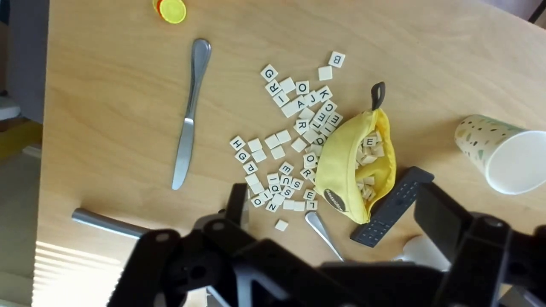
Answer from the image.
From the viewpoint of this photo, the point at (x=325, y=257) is 23.4 inches away.
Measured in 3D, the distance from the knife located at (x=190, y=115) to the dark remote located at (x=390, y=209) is 14.1 inches.
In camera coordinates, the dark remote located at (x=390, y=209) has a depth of 20.5 inches.
